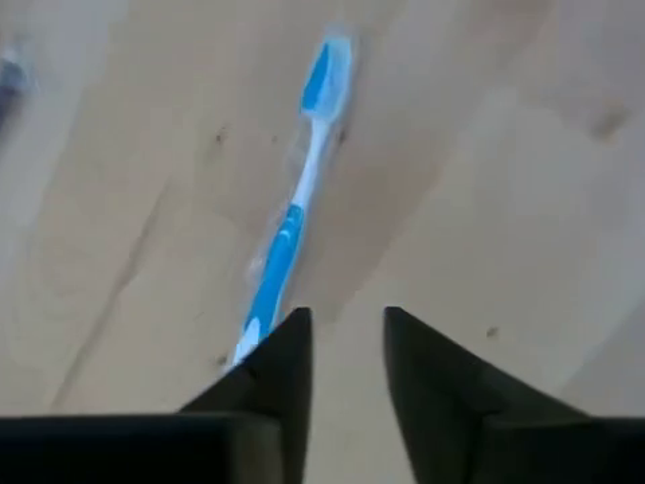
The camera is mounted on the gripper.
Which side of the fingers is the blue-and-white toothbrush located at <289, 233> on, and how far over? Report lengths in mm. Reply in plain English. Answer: For the blue-and-white toothbrush located at <289, 233>: 17 mm to the left.
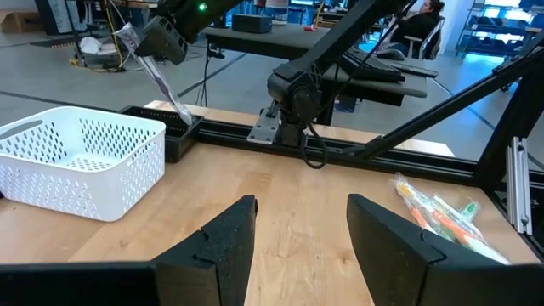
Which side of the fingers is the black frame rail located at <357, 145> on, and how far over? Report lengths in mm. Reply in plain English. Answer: For the black frame rail located at <357, 145>: 144 mm to the right.
